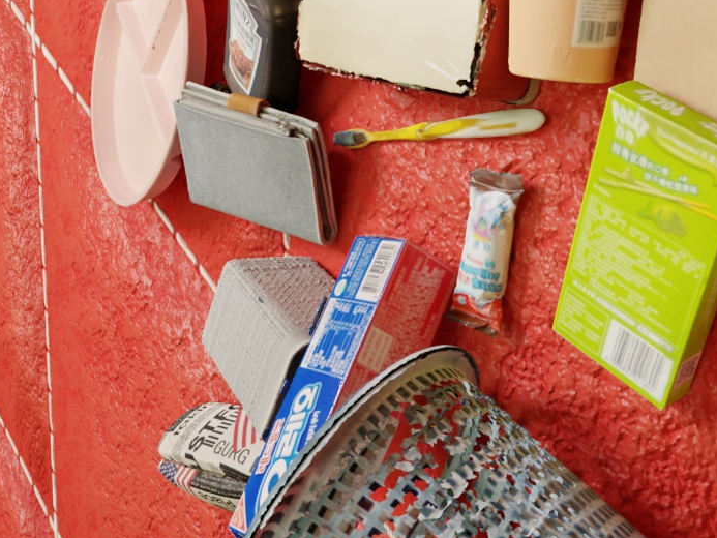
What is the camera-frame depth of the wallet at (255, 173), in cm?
70.9
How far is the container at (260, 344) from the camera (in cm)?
69.2
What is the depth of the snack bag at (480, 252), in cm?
59.9
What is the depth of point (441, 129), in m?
0.623
